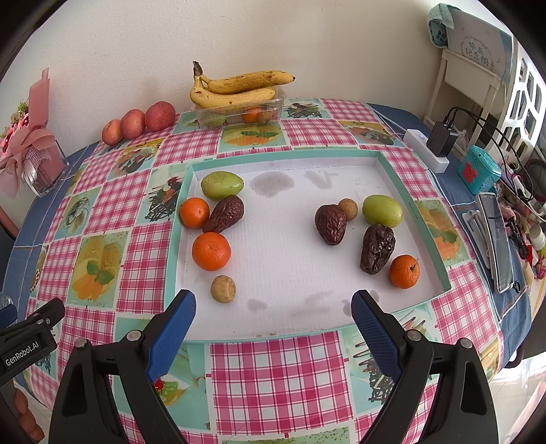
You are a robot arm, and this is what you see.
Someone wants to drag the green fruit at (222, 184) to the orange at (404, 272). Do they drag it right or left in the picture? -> right
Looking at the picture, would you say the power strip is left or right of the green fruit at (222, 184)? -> right
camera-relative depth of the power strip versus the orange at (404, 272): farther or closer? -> farther
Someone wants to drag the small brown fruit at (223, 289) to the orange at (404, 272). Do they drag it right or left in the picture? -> right
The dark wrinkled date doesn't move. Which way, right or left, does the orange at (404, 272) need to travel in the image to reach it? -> left
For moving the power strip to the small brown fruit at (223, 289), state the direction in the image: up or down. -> down
